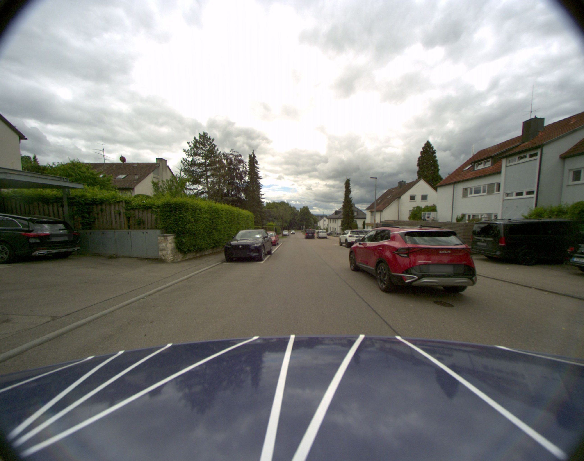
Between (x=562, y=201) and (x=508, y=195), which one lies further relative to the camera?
(x=508, y=195)

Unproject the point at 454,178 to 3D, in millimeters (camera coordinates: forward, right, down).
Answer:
(24159, 18981, -6367)

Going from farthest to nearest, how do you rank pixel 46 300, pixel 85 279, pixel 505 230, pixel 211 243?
pixel 211 243 > pixel 505 230 > pixel 85 279 > pixel 46 300

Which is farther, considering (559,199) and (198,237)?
(559,199)

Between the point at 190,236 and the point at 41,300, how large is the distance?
18.1 feet

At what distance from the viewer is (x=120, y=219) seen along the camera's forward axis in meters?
9.66

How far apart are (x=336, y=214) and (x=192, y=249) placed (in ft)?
214

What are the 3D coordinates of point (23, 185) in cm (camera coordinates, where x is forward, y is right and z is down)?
(689, -905, -160)

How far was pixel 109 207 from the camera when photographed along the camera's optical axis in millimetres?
9591

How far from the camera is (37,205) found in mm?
9137

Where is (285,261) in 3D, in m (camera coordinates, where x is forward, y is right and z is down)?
(10.86, -0.42, 1.54)

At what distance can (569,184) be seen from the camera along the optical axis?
1318 centimetres

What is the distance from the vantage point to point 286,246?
2078cm

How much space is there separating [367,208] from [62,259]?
163ft

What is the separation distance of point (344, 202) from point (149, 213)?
133ft

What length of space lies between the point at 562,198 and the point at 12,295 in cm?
2609

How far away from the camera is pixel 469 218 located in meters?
21.5

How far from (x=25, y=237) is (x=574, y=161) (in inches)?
1086

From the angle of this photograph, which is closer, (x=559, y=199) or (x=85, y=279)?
(x=85, y=279)

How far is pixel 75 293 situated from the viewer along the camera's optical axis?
17.4 feet

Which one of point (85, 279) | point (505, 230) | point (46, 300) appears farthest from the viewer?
point (505, 230)

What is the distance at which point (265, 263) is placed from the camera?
10.6 m

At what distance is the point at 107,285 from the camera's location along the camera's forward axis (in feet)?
19.9
